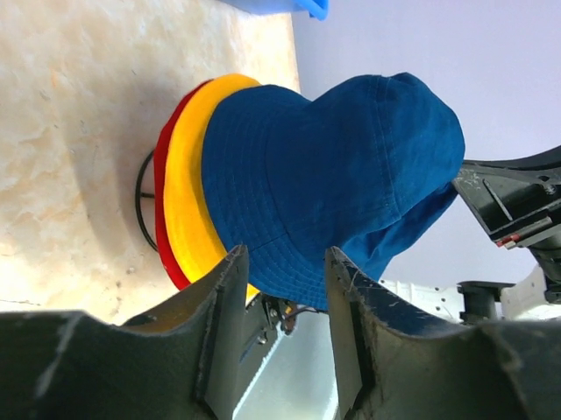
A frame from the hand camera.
<question>Fingertips to the blue hat: how far (inches)? Number only.</question>
<answer>4.0</answer>
